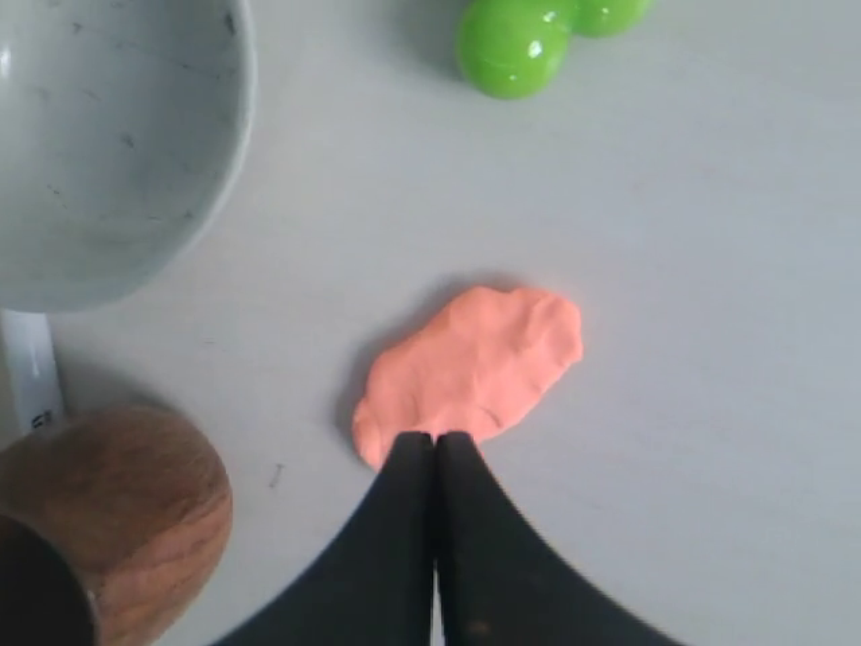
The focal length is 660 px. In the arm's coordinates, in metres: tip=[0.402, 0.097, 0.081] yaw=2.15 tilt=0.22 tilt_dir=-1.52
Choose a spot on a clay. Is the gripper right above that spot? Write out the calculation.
Clay: at (471, 373)
Where the gripper would land: (484, 335)
Error right in the image ~ -0.003 m
Error up in the image ~ -0.012 m
Image right, in the arm's axes = (cos(yaw), sin(yaw)) = (cos(2.15), sin(2.15)) = (-0.547, 0.837)
Image up, in the arm's axes = (-sin(yaw), cos(yaw)) = (-0.837, -0.547)
Move = error right * image right + error up * image up = -0.003 * (-0.547, 0.837) + (-0.012) * (-0.837, -0.547) = (0.012, 0.004) m
Target = tip + move = (0.402, 0.097) + (0.012, 0.004) = (0.414, 0.101) m
Length of the move = sqrt(0.012**2 + 0.004**2) = 0.013 m
Lined up (within 0.02 m)? 0.013 < 0.02, so yes
